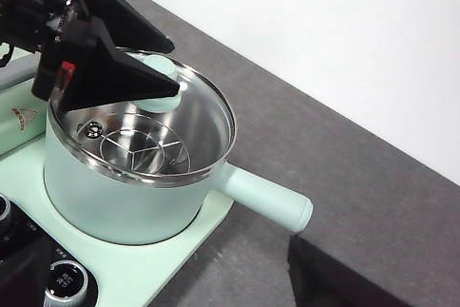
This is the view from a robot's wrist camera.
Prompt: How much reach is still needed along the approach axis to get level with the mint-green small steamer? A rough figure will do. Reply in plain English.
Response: Looks like 174 mm.

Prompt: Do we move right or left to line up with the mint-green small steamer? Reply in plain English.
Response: Left!

